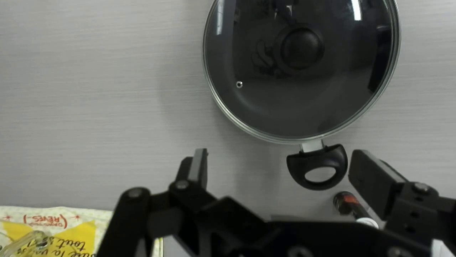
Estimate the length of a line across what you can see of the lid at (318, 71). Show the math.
Physical size ≈ 24.7 cm
Opposite edges: (205, 71), (392, 71)
Size in pixels = 392 - 205 = 187 px
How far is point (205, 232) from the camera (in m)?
0.096
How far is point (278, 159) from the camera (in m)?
0.490
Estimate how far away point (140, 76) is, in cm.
48.6
